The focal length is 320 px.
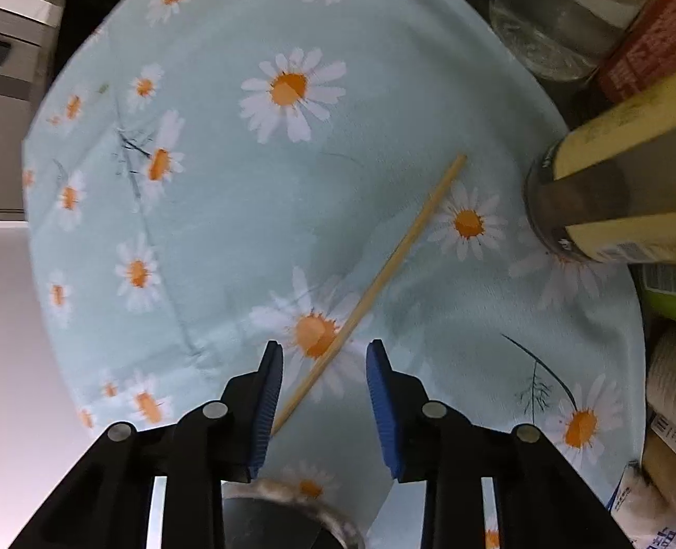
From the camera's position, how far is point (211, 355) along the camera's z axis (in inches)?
7.57

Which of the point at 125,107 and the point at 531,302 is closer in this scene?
the point at 531,302

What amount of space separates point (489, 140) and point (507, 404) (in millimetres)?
141

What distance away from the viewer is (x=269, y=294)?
0.18 meters

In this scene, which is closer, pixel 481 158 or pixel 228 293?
pixel 481 158

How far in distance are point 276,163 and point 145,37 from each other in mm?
212

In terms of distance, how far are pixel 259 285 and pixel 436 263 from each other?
0.10m

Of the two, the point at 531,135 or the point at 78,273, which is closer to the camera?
the point at 531,135

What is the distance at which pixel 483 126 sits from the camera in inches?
5.57

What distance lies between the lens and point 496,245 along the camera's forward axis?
0.479ft

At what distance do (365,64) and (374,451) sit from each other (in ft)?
0.74

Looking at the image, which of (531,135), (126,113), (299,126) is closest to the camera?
(531,135)

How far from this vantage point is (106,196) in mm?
211

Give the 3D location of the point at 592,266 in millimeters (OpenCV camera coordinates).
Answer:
(135, -4, 129)

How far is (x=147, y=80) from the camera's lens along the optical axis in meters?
0.19

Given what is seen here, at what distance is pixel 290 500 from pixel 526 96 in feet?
0.93

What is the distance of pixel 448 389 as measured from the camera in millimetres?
157

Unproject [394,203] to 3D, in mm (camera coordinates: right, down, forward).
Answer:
(29, -36, 157)

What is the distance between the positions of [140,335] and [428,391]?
20.8cm

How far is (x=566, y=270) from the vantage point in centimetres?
13.6

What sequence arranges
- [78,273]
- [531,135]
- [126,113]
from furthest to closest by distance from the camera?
1. [78,273]
2. [126,113]
3. [531,135]

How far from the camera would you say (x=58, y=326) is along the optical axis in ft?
0.82

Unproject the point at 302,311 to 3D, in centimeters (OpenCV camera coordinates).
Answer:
(-1.9, 2.0, 17.4)
